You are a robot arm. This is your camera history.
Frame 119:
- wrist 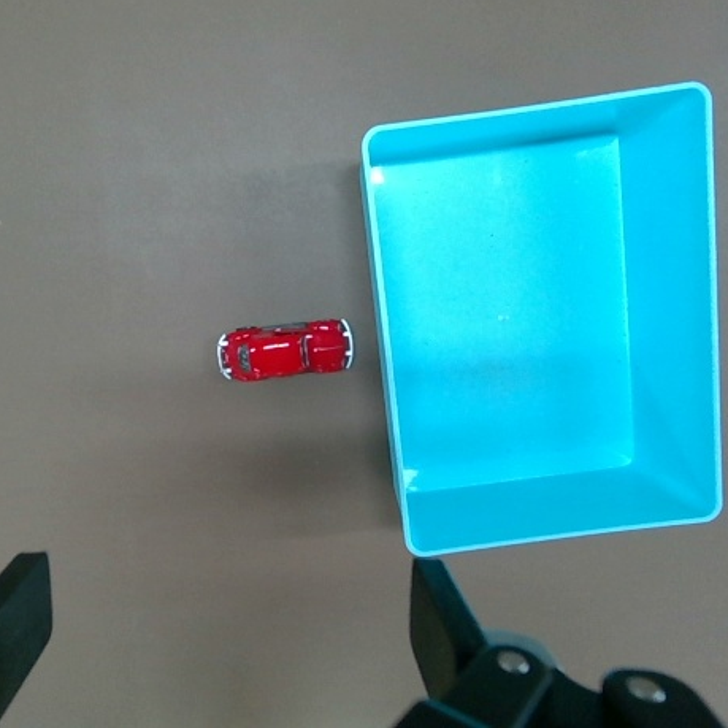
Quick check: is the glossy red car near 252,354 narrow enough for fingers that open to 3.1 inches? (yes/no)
yes

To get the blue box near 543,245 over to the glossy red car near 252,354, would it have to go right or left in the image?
left

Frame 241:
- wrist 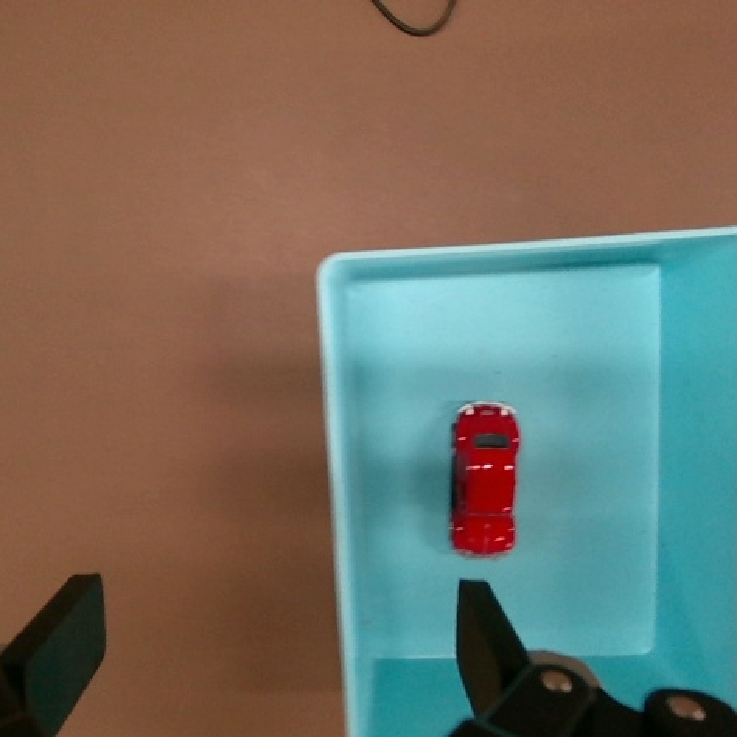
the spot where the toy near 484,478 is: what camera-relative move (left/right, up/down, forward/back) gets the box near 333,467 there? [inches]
right: 4.0, down: 0.6, forward: 2.1

